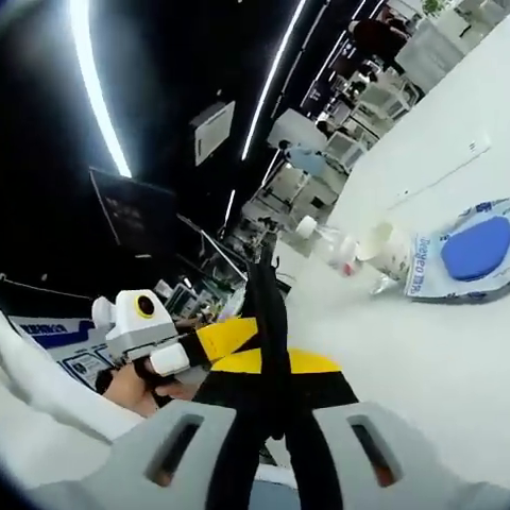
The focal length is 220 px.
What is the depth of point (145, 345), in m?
0.186
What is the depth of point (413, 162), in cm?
47.1
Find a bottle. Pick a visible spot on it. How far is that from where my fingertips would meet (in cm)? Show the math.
Where the fingertips would meet: at (289, 339), depth ≈ 12.8 cm
Bottle: at (336, 247), depth ≈ 32.6 cm
Ahead = object depth - fingertip depth = 32.6 - 12.8 = 19.8 cm
Right of the fingertips ≈ 8.7 cm
Down from the fingertips ≈ -5.7 cm
Distance = √(ahead² + right² + down²) = √(19.8² + 8.7² + (-5.7)²) = 22.4 cm
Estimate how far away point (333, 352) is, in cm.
35.7
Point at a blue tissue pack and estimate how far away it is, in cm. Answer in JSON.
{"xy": [444, 262], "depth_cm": 22.3}
